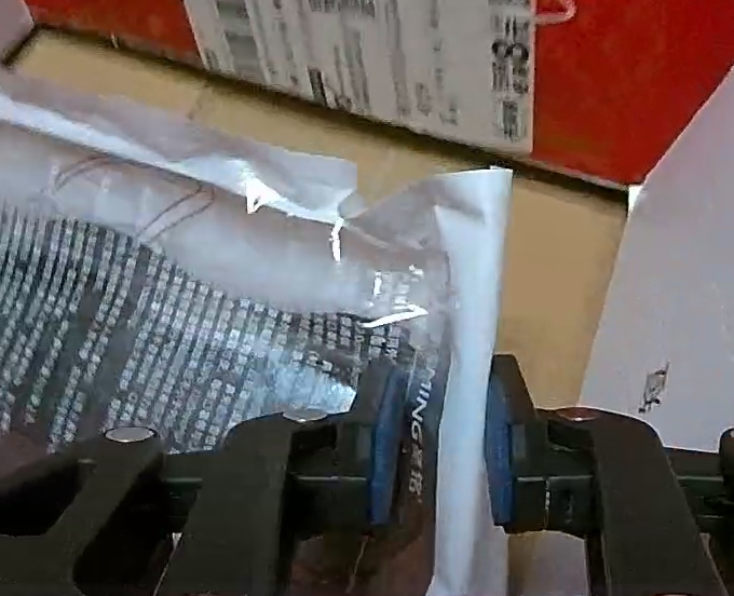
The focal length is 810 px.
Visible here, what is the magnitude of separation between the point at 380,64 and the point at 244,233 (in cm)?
11.0

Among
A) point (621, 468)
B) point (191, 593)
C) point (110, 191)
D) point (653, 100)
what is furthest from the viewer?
point (653, 100)

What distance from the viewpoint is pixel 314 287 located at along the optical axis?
0.567ft

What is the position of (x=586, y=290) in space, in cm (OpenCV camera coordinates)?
(7.3, -0.2, 26.3)

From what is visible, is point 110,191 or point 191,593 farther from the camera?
point 110,191

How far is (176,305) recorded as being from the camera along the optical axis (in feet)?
0.592

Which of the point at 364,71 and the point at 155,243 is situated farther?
the point at 364,71

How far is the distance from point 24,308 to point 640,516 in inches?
6.18

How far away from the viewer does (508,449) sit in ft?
0.360

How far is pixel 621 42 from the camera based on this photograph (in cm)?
21.7

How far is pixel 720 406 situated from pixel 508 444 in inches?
2.26

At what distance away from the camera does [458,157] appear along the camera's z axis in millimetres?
288

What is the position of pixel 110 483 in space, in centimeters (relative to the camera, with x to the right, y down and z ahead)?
(-3.0, 2.2, 8.8)

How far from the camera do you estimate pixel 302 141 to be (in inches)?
11.64

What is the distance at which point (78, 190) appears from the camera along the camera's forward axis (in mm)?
188

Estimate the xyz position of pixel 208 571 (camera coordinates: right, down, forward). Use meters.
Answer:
(-0.015, 0.026, 0.072)

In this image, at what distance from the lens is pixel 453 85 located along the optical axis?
257 mm

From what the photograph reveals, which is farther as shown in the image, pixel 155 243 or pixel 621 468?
pixel 155 243

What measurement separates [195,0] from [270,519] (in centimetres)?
23.4

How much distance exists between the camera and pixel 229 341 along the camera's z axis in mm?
177

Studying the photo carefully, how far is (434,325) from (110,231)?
0.267 ft

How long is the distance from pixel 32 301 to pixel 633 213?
0.632 feet

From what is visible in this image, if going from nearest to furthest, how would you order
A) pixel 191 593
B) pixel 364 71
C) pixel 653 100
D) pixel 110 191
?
pixel 191 593 < pixel 110 191 < pixel 653 100 < pixel 364 71
